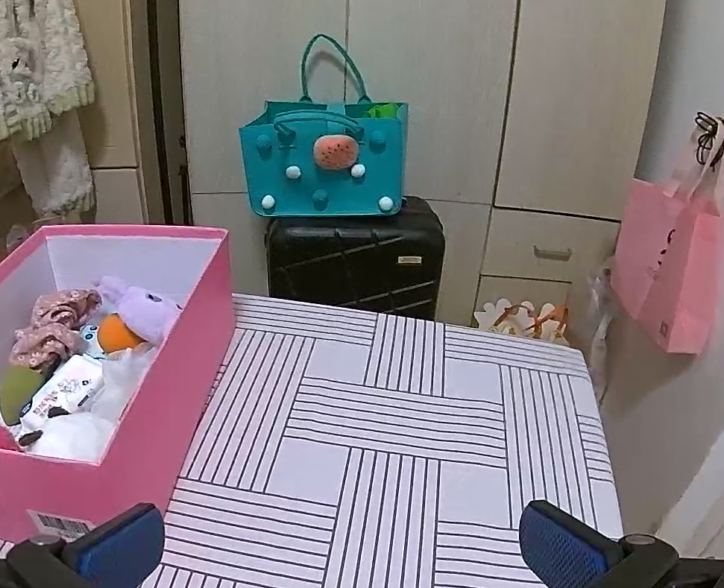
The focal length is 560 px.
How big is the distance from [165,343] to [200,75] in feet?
3.00

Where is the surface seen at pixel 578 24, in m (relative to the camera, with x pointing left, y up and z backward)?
(-0.455, 0.587, -1.020)

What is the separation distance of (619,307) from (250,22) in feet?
3.29

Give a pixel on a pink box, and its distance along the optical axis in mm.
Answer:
(140, 433), 299 mm

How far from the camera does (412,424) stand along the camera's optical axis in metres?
0.44

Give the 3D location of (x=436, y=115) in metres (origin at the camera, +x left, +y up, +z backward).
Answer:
(-0.158, 0.382, -1.135)

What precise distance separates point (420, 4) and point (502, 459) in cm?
93.6

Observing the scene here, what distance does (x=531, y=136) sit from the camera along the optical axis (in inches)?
45.61

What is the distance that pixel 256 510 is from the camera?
0.35 m

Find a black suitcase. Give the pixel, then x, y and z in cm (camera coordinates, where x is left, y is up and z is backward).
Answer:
(356, 261), at (1.0, 6.2, -106.4)

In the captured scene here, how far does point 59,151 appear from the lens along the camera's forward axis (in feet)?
3.82

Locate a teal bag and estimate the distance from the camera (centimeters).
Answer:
[323, 161], 96.5 centimeters

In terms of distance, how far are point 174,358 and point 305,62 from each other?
86.2cm

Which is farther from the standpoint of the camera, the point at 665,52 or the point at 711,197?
the point at 665,52

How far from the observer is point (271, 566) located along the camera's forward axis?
31.5cm

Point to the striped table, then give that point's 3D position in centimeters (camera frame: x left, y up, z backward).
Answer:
(408, 433), at (-3.8, -11.0, -42.9)

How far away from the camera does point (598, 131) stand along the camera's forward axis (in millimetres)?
1145

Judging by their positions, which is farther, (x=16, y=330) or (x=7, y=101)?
(x=7, y=101)

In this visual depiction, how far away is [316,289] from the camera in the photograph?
109.0 cm

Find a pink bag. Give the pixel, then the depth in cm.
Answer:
(669, 269), 88.7 cm

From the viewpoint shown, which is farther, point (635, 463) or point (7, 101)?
point (635, 463)

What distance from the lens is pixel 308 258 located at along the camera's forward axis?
3.464ft
